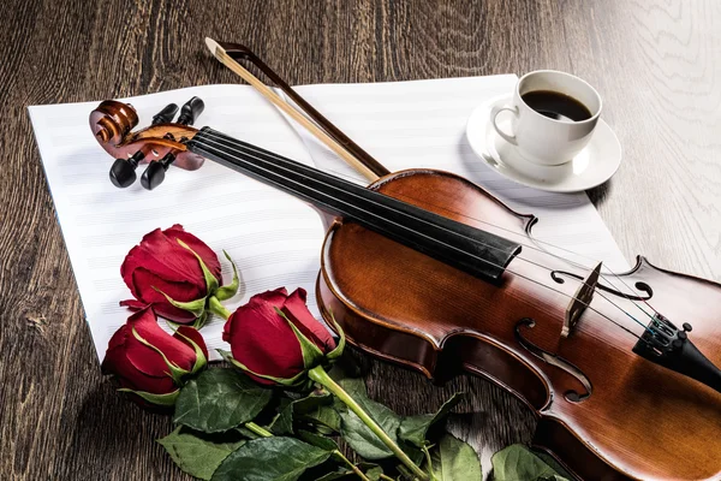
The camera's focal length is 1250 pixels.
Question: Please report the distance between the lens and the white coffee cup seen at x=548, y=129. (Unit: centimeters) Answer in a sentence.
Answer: From where the picture was taken, the white coffee cup seen at x=548, y=129 is about 97 cm away.

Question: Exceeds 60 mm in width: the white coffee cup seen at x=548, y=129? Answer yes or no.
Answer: Yes.

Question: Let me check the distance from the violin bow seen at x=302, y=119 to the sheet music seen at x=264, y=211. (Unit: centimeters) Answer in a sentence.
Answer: The estimated distance from the sheet music seen at x=264, y=211 to the violin bow seen at x=302, y=119 is 10 cm.

